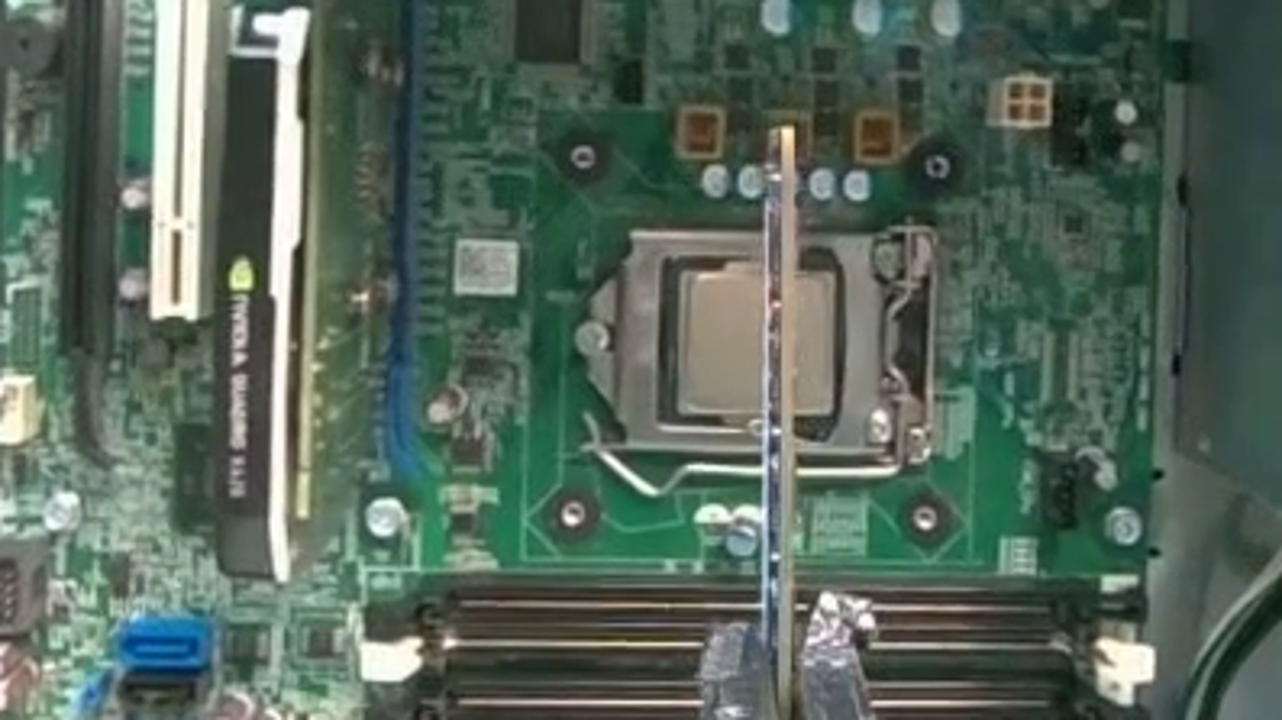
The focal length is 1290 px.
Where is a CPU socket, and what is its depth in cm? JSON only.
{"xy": [673, 337], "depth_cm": 26.7}
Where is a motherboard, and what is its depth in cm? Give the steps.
Pixel: (405, 72)
Edges: (2, 277), (1153, 330)
Size in the image = √((1153 - 2)² + (330 - 277)²) = 1152 px
Real size ≈ 24.3 cm
Distance from the camera = focal length × real size / size in the image = 1290 × 24.3 / 1152 = 27.2 cm
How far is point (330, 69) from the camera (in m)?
0.201
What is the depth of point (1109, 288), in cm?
27.6
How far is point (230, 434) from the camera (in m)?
0.197
